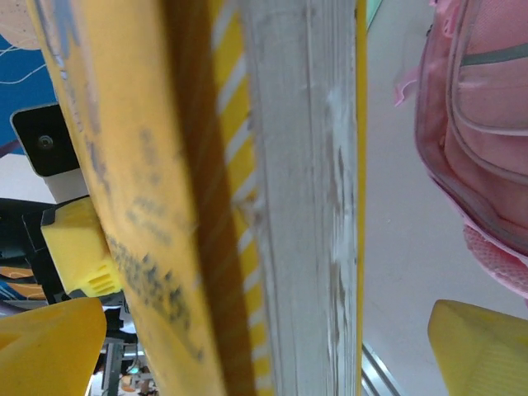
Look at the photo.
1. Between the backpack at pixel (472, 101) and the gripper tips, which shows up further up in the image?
the backpack at pixel (472, 101)
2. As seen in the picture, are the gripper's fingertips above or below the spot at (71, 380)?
above
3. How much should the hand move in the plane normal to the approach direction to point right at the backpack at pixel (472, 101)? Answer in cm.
15.7 centimeters to the right and 2.9 centimeters up
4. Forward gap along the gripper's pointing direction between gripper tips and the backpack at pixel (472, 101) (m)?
0.185 meters
